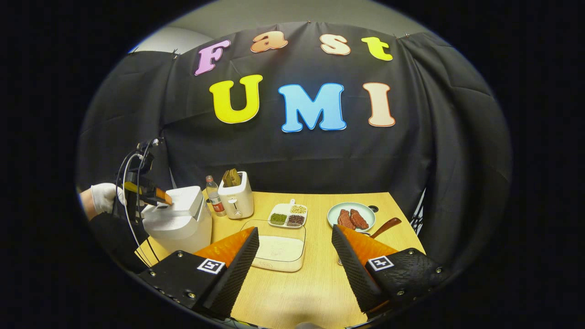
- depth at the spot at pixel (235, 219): 57.2 cm.
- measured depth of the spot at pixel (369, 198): 65.5 cm.
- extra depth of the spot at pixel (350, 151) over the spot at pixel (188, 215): 40.9 cm.
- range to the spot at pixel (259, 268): 33.5 cm.
